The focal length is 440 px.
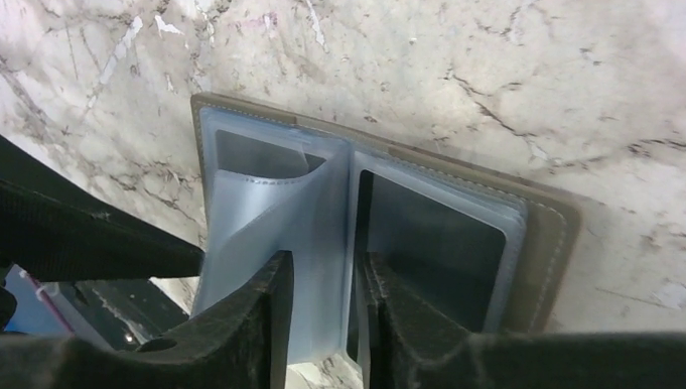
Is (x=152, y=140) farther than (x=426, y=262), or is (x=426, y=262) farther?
(x=152, y=140)

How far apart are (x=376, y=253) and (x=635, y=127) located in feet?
0.258

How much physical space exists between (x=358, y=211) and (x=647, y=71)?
8.9cm

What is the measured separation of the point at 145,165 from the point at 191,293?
0.082 meters

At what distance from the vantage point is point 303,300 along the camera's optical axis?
162mm

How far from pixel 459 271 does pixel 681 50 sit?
0.240 feet

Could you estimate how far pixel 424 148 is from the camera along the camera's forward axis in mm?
138

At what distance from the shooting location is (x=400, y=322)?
0.272 ft

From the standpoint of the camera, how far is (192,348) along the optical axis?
6.8 centimetres

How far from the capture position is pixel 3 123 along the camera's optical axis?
0.376m

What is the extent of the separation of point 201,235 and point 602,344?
0.742ft

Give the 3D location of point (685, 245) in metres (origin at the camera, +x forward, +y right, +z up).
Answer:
(0.103, 0.083, -0.012)

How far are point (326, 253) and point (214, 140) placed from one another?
0.217 feet

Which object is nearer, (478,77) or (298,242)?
(478,77)

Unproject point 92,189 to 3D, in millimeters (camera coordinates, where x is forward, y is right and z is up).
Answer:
(307, -176, 3)

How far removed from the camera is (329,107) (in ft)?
0.508

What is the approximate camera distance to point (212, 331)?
7.9 centimetres

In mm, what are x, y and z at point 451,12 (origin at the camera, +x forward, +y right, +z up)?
(119, 30, 49)

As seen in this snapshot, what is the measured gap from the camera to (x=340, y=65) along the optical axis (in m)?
0.146

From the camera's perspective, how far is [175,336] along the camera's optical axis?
0.077 meters

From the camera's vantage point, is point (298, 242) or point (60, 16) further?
point (60, 16)

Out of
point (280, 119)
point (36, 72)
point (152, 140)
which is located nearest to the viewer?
point (280, 119)

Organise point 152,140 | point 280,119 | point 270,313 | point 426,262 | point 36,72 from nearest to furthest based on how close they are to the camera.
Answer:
point 270,313 → point 426,262 → point 280,119 → point 152,140 → point 36,72
